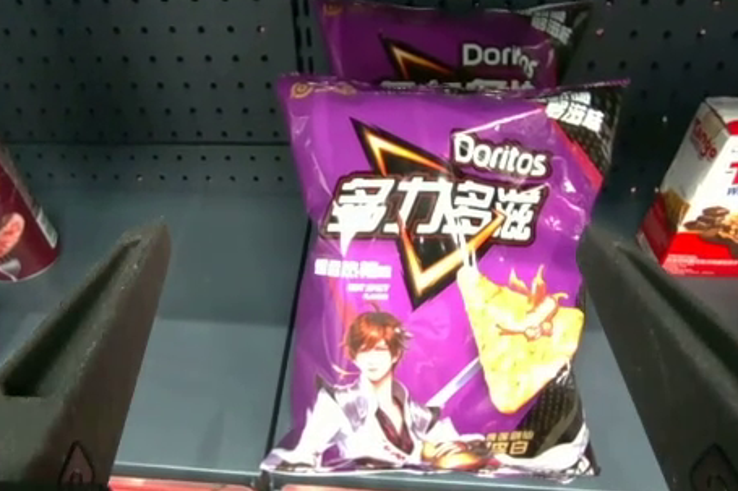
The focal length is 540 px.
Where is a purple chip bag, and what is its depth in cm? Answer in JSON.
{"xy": [451, 179], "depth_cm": 28.5}
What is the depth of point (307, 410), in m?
0.316
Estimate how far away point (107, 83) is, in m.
0.481
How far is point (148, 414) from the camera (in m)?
0.380
